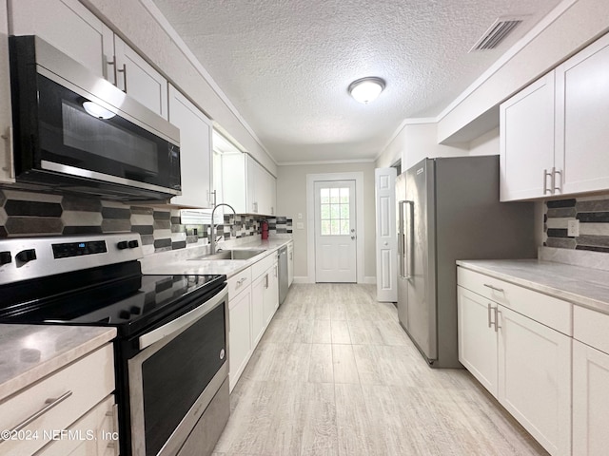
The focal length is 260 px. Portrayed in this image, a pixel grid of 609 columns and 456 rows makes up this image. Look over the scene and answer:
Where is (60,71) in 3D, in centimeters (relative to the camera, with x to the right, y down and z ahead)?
(-77, -49, 83)

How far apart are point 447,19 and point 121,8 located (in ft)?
5.66

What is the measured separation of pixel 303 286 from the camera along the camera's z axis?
4855 millimetres

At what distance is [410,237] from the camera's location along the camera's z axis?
2443 mm

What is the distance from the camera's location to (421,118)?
9.87 feet

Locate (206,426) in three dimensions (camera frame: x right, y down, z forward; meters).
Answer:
(-0.47, 0.95, 1.25)

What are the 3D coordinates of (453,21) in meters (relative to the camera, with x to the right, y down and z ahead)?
(0.88, -1.22, 1.54)

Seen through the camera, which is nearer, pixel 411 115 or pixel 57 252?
pixel 57 252

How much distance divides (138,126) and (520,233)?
2610mm

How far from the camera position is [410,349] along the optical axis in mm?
2418

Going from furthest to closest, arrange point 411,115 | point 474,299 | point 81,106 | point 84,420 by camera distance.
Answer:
point 411,115 → point 474,299 → point 81,106 → point 84,420

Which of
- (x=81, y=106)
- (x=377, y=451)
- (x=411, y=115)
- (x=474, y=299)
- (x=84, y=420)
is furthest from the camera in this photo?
(x=411, y=115)

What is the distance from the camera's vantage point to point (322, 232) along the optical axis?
5.10 meters

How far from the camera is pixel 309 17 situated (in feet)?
4.91

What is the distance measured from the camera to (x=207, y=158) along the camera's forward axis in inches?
82.4

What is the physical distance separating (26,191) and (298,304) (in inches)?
125

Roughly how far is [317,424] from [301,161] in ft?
14.1

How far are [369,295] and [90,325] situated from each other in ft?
12.7

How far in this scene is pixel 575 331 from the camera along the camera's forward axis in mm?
1102

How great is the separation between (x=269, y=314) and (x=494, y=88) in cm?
290

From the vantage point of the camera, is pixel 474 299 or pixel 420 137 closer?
pixel 474 299

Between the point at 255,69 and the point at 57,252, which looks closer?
the point at 57,252

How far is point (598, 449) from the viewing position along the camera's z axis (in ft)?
3.33
